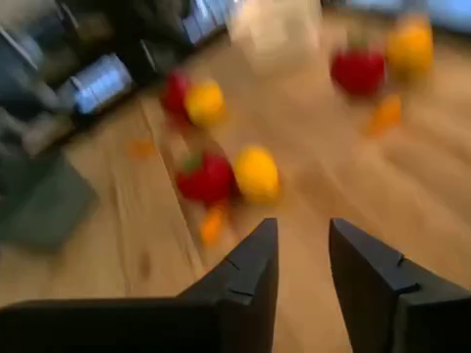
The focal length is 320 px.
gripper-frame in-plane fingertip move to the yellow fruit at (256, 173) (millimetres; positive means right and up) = (-34, -56)
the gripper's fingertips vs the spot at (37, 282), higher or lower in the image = higher
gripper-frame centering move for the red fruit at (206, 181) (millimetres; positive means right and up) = (-89, -69)
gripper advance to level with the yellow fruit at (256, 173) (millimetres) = 216
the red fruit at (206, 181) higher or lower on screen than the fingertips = higher
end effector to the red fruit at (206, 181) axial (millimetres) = 224
